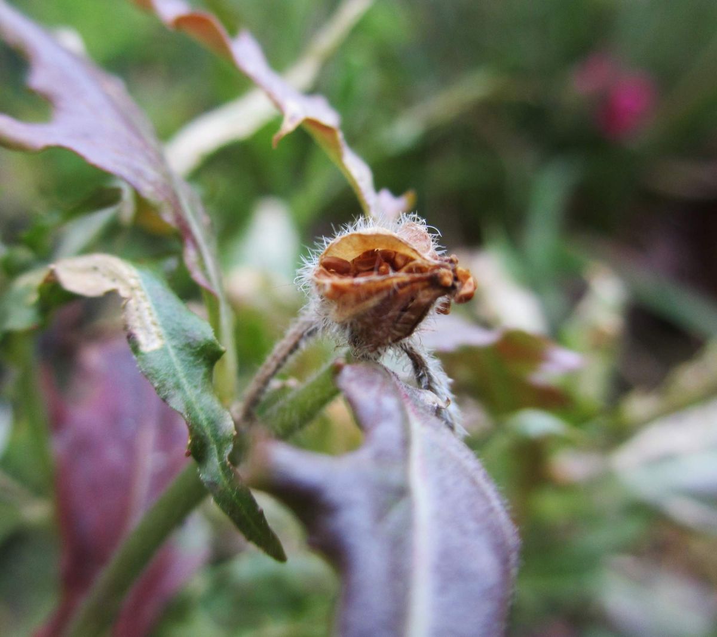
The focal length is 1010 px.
(1) Camera distance of the green leaf located at column 175, row 375 (meters)? Just the number.
Solution: 0.053
(2) How far into the scene is the dried seed pod located at column 384, row 282, counting from the camera (meters)? Just the number.
Solution: 0.051
(3) Work out how far the green leaf located at column 175, row 375 is from the dried seed pod located at column 384, row 282. (Unit: meters) Just the number.
Solution: 0.012
